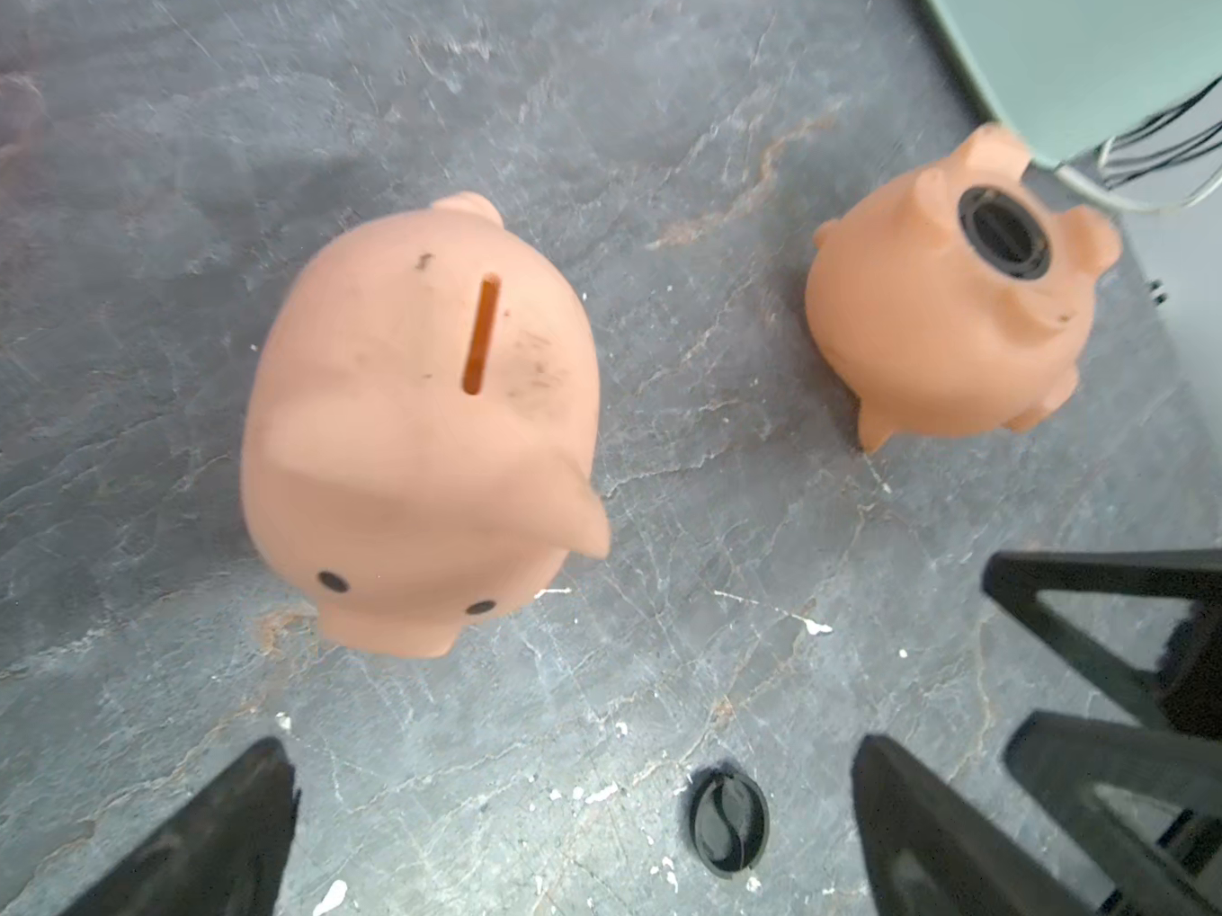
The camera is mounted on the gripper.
**Question:** How wide do my fingers need to spread to hold the peach-tan piggy bank @ [423, 414]?
**Answer:** 0.098 metres

